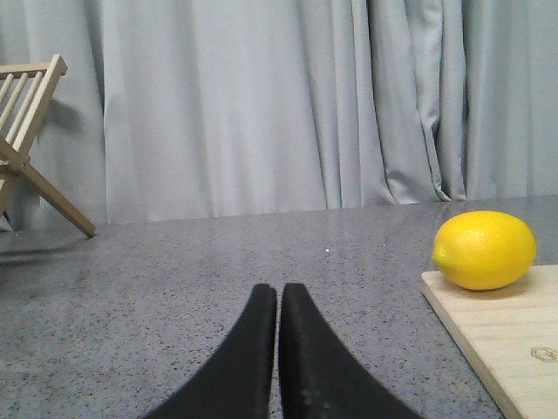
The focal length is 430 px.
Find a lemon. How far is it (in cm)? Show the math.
Pixel: (486, 250)
Edge pixels: (485, 210), (485, 290)
Size in pixels = 290 − 210 = 80 px
Actual size ≈ 6.5 cm
Depth = focal length × actual size / size in pixels = 430 × 6.5 / 80 = 34.9 cm
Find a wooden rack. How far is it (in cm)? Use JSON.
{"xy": [30, 140], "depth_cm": 55.3}
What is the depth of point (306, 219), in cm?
68.2
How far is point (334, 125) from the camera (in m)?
0.72
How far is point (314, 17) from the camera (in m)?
0.69
